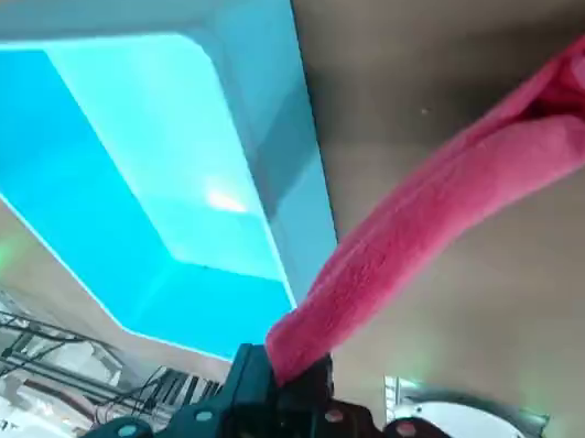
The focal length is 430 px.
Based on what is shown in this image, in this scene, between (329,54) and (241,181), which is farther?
(241,181)

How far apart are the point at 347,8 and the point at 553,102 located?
0.392ft

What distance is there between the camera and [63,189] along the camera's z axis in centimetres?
38.7

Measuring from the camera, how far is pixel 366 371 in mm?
563

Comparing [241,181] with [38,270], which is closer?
[241,181]

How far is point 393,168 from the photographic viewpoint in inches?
11.93

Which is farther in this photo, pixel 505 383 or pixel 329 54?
pixel 505 383

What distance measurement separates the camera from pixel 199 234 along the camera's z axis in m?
0.465

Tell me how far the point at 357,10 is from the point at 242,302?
32.1 cm

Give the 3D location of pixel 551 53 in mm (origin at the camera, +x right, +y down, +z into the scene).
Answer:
(132, -84, 212)

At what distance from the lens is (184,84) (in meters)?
0.320

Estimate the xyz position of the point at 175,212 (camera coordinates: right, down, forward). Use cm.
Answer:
(-12.1, -0.6, 45.0)

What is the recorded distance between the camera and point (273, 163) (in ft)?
0.783

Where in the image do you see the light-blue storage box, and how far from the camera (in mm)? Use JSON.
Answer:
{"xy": [152, 174], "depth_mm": 417}

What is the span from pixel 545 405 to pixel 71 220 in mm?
533

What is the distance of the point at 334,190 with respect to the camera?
341mm

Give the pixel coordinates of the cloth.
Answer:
[473,208]

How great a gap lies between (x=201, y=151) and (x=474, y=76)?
22.2 centimetres

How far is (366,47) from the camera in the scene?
0.248m
